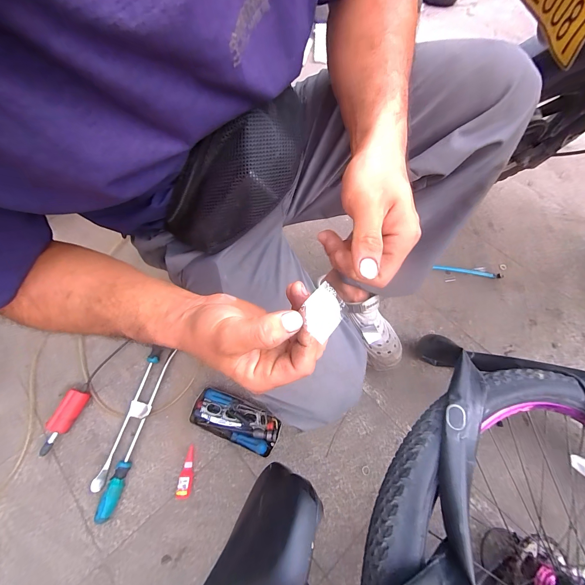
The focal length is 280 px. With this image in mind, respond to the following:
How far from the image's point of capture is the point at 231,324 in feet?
0.69

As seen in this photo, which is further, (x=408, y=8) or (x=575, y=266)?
(x=575, y=266)

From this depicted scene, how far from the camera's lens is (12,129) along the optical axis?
0.17 metres

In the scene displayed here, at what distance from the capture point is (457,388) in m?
0.42

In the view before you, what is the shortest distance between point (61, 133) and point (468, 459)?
0.54m

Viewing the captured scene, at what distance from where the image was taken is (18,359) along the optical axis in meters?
0.69

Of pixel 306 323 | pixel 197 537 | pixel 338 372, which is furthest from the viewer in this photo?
pixel 197 537

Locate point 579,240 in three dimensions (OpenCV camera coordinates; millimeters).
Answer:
(904, -162, 862)

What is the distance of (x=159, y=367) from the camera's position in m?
0.68

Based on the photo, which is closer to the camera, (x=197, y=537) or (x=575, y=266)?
(x=197, y=537)

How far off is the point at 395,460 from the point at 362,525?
26.6cm

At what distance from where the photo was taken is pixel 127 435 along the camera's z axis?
23.92 inches

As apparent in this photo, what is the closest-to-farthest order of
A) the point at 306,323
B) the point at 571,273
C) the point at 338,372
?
the point at 306,323
the point at 338,372
the point at 571,273

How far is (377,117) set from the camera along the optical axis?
0.789ft

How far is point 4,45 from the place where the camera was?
0.15 meters

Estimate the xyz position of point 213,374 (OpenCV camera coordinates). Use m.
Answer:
(-0.192, 0.201, 0.673)

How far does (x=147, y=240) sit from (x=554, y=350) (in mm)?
970

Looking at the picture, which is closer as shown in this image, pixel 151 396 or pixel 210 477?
pixel 210 477

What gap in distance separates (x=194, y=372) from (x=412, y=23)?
716 millimetres

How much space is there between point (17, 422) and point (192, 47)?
83.5 cm

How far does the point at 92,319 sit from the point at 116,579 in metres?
0.57

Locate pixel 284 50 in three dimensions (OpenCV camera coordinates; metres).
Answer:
(-0.008, -0.227, 0.262)

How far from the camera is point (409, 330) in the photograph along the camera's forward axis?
72.9cm
